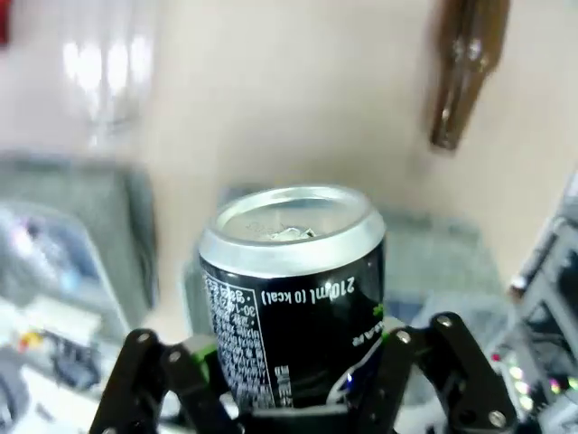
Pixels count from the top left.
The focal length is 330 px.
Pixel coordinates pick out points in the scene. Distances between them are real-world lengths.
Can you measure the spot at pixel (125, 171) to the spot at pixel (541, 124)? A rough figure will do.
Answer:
about 424 mm
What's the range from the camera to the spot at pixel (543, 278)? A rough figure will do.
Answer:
about 1202 mm
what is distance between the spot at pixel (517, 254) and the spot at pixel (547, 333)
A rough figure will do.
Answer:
about 1409 mm
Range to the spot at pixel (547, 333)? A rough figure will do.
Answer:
about 1177 mm
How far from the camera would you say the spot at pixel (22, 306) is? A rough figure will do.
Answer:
about 365 mm
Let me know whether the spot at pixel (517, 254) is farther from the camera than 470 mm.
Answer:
no
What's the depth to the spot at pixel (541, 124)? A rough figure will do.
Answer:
about 239 mm
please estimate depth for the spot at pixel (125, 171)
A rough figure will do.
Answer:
about 313 mm
